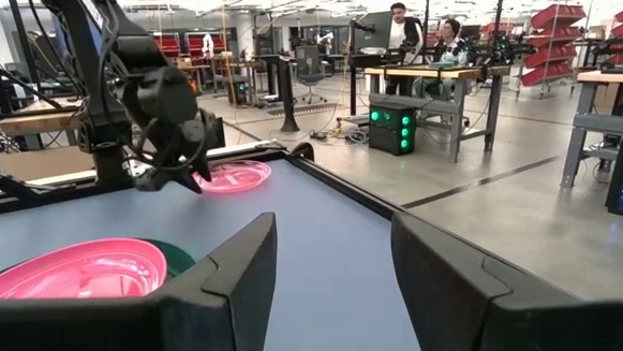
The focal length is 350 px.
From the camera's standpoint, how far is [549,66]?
4.80 meters

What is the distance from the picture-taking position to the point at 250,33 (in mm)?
4711

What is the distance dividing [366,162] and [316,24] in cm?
247.9

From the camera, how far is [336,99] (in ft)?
16.51

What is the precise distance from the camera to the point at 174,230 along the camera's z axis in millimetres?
513

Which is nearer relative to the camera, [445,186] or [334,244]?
[334,244]

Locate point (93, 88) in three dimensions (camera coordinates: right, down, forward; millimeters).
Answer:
(-388, -155, 599)

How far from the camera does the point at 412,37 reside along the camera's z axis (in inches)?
136.18

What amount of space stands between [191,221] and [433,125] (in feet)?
12.30

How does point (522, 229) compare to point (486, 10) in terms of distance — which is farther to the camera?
point (486, 10)

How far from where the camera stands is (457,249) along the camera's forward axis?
7.9 cm

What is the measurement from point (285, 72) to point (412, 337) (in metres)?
4.06

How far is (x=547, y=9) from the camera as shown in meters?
4.46

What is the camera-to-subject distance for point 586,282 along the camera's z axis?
1.62 metres

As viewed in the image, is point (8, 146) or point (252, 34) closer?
point (8, 146)

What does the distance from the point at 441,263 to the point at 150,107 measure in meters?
0.47

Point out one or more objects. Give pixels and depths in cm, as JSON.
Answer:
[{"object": "pink plate", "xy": [69, 272], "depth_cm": 36.1}]

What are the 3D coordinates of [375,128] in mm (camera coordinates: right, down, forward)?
(678, -501, 3703)
